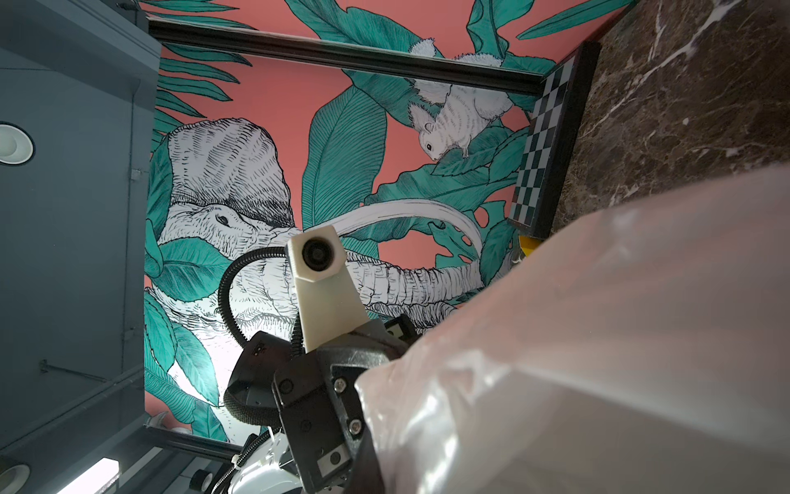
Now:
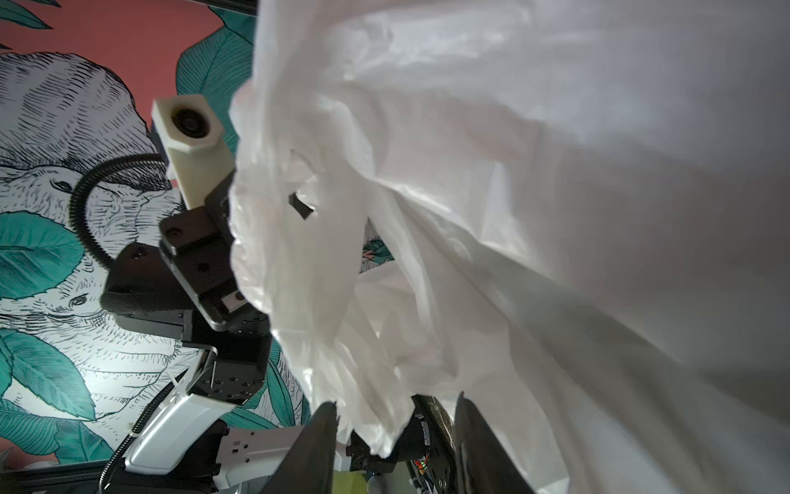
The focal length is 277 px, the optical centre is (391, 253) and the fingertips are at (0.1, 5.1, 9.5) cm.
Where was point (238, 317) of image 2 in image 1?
[330, 482]
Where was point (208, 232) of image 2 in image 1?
[316, 386]
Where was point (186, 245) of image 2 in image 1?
[294, 401]
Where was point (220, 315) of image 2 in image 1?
[313, 481]
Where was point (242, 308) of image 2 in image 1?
[335, 472]
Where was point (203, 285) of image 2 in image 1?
[303, 452]
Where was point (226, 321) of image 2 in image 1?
[317, 488]
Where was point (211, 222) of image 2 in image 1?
[319, 375]
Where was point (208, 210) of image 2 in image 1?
[318, 360]
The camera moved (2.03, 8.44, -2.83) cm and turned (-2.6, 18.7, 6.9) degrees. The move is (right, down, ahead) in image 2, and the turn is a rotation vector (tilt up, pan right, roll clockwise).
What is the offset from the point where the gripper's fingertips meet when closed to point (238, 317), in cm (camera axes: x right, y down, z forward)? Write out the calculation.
Match in image 1: (330, 482)
Lens distortion: small
With the camera's turn undone = (330, 482) rotated by (2.6, -18.7, -6.9) degrees = (260, 498)
Disparity in y = 498 - 317 = 181 px
Pixels from centre = 498 - 253 = 245 px
Depth = (focal length · move down - pixels from centre · move ahead) / disparity = (277 · 8.44 - 245 · (-2.83)) / 181 = (2337.88 - (-693.35)) / 181 = 3031.23 / 181 = 16.7 cm
Right of the camera ≈ -9.2 cm
Down from the camera ≈ 3.6 cm
Offset = (right, down, depth) - fingertips = (-9.2, 3.6, 16.7) - (0.1, 5.1, 9.5) = (-9.3, -1.5, 7.2) cm
Would closing now pinch that exact spot? no
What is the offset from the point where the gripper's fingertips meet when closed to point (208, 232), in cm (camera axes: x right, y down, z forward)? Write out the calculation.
Match in image 1: (316, 386)
Lens distortion: small
With the camera's turn undone = (316, 386) rotated by (2.6, -18.7, -6.9) degrees = (228, 404)
Disparity in y = 404 - 232 = 172 px
Pixels from centre = 404 - 253 = 151 px
Depth = (focal length · move down - pixels from centre · move ahead) / disparity = (277 · 8.44 - 151 · (-2.83)) / 172 = (2337.88 - (-427.33)) / 172 = 2765.21 / 172 = 16.1 cm
Right of the camera = (x - centre x) · depth / focal length = (208 - 391) · 16.1 / 277 = -10.6 cm
Down from the camera = (y - centre y) · depth / focal length = (232 - 253) · 16.1 / 277 = -1.2 cm
Offset = (right, down, depth) - fingertips = (-10.6, -1.2, 16.1) - (0.1, 5.1, 9.5) = (-10.7, -6.3, 6.6) cm
Would closing now pinch that exact spot? no
